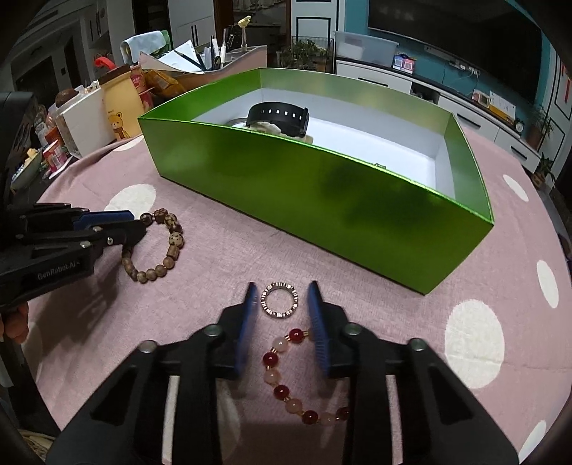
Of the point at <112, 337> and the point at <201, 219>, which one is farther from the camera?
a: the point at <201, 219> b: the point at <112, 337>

a: the point at <201, 219>

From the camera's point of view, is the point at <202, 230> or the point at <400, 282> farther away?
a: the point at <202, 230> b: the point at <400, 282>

a: the point at <202, 230>

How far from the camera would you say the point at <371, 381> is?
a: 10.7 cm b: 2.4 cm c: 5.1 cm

c: 5.1 cm

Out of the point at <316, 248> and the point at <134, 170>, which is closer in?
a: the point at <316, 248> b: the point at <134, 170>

a: the point at <316, 248>

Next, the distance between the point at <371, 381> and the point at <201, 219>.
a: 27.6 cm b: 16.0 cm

b: 16.0 cm

